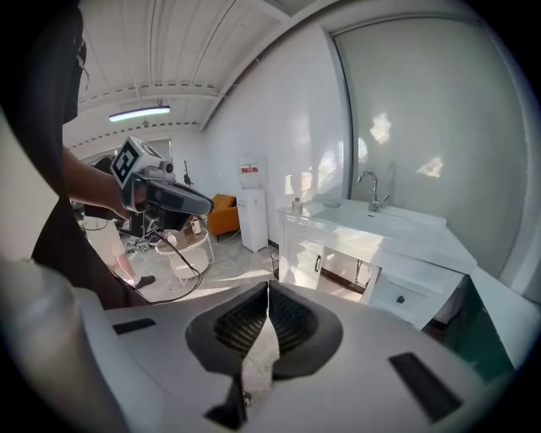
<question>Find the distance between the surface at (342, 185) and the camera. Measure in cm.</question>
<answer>88.4cm</answer>
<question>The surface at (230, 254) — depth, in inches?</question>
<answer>66.3in</answer>
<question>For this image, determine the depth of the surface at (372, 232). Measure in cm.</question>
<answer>41.3cm</answer>
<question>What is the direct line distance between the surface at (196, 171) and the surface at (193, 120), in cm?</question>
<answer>149.5cm</answer>
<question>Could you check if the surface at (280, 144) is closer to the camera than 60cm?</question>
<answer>no</answer>
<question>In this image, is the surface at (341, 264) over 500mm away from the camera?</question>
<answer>yes</answer>
